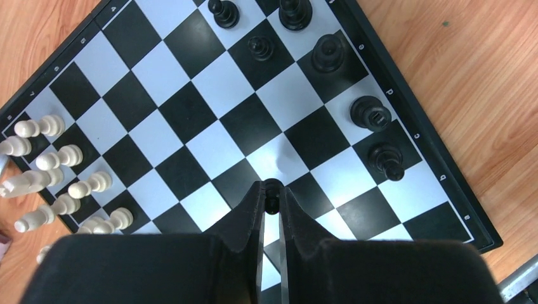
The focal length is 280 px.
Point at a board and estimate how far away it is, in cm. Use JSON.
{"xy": [198, 120], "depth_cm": 18.8}
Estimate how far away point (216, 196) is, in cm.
20.0
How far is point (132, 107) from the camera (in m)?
0.194
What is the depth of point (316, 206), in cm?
18.9
